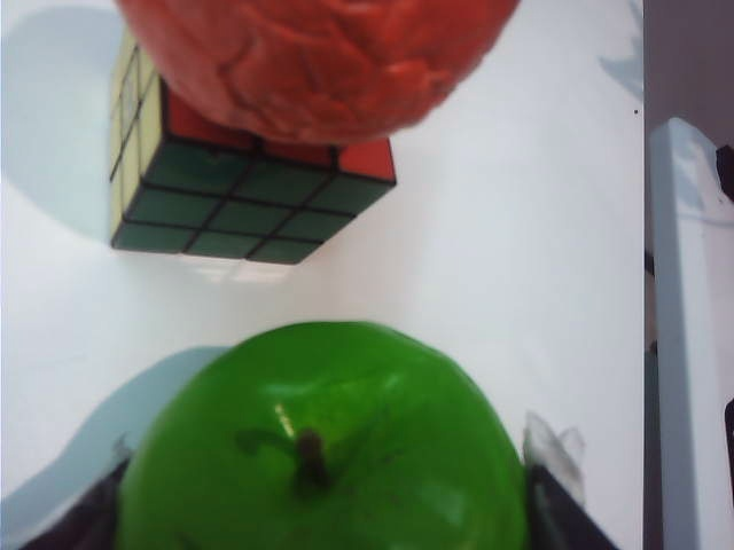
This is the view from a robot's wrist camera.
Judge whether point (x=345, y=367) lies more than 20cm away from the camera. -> No.
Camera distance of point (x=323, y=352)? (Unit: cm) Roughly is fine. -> Roughly 10cm from the viewpoint.
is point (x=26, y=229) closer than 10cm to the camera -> No.
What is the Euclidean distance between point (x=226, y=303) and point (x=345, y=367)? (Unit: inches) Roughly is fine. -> Just about 3in.
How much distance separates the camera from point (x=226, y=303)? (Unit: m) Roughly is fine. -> Somewhere near 0.15m.
